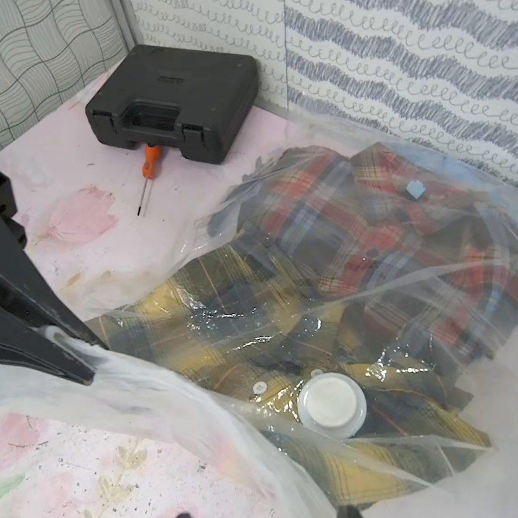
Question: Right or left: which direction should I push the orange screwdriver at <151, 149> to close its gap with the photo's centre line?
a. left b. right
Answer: b

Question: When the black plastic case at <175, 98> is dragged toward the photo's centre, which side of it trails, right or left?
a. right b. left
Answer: b

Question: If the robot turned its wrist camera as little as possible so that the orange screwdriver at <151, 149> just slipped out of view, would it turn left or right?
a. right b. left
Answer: a

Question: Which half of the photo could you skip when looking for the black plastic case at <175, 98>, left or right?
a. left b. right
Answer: b

